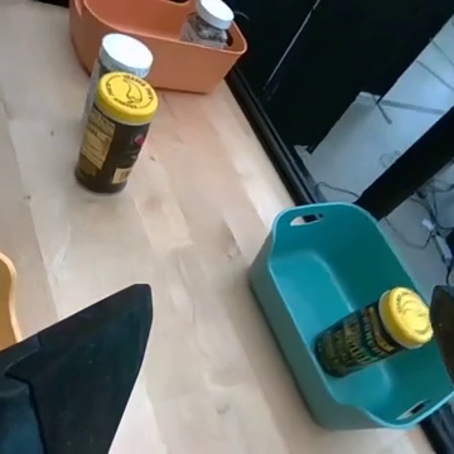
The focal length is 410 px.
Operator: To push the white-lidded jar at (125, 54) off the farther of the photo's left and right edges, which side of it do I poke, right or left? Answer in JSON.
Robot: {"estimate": "left"}
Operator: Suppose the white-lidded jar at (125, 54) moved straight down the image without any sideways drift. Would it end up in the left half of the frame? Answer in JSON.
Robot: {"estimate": "yes"}
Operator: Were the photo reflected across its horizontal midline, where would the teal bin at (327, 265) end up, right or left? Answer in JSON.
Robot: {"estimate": "right"}
